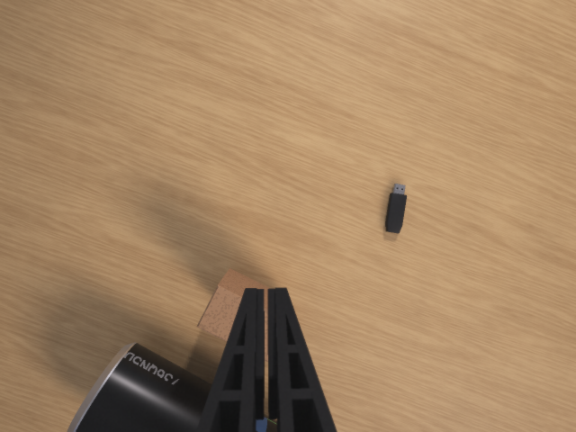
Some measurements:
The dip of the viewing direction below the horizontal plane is 87°.
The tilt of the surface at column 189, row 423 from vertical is 51°.
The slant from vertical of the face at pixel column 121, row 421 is 78°.
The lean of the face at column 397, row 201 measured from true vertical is 90°.
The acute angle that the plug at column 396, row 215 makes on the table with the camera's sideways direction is 81°.
